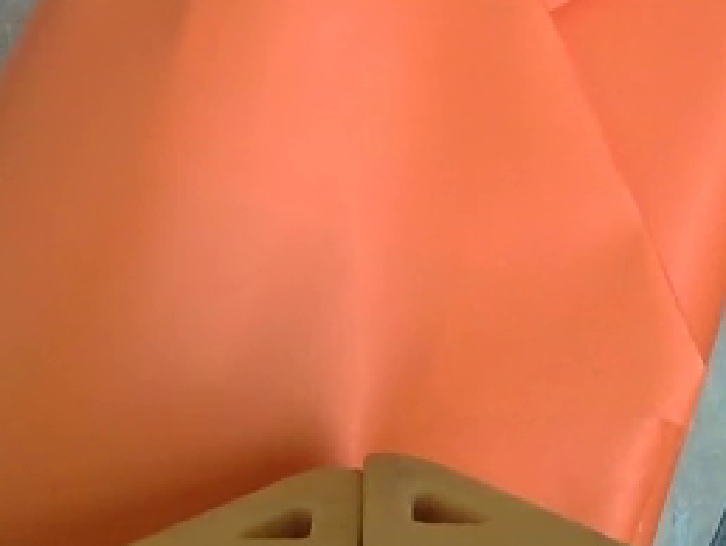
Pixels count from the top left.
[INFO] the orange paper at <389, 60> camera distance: 4 inches
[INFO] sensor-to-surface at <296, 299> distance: 4 inches
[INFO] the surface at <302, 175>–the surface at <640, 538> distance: 2 inches
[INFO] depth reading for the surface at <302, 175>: 4 inches
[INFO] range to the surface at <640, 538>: 4 inches
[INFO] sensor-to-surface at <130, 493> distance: 4 inches
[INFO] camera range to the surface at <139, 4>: 3 inches
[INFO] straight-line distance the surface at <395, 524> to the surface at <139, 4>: 2 inches
